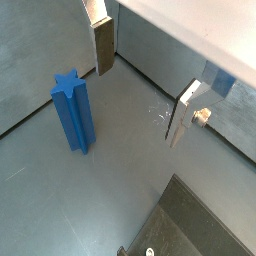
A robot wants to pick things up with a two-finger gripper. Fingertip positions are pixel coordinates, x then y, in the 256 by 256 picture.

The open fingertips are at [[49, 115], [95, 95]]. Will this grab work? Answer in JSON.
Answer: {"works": true}

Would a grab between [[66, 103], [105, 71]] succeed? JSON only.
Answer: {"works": false, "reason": "finger_hits_object"}

